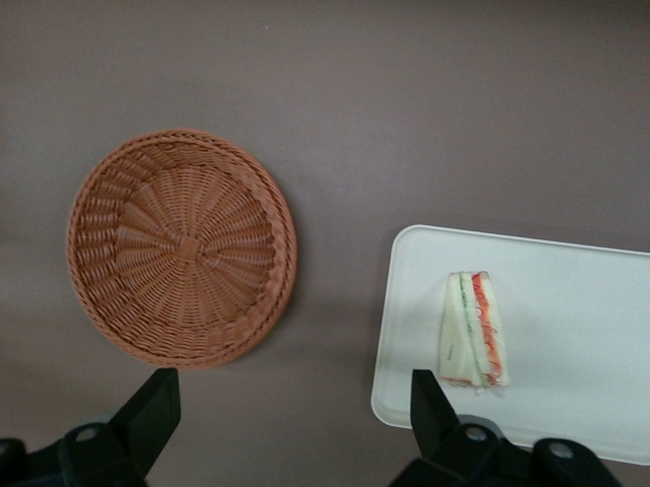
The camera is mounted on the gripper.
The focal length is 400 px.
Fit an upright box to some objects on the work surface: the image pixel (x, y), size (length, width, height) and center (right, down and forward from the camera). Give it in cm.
brown wicker basket: [182, 246], [28.2, 28.1, 5.9], [-17.6, 0.8, 50.2] cm

